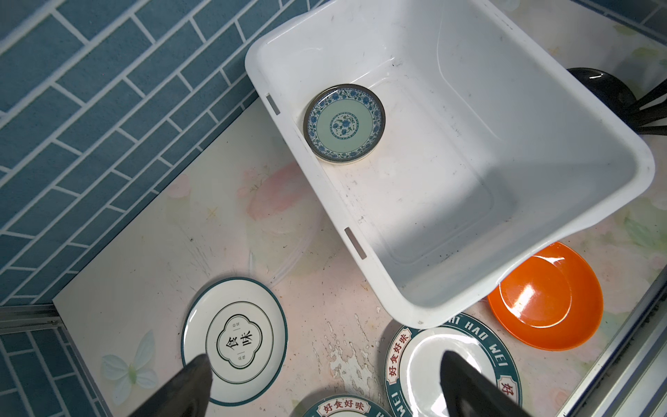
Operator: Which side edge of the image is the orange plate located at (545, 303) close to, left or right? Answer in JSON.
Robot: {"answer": "right"}
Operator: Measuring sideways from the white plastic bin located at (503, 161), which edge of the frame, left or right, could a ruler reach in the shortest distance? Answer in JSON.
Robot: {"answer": "right"}
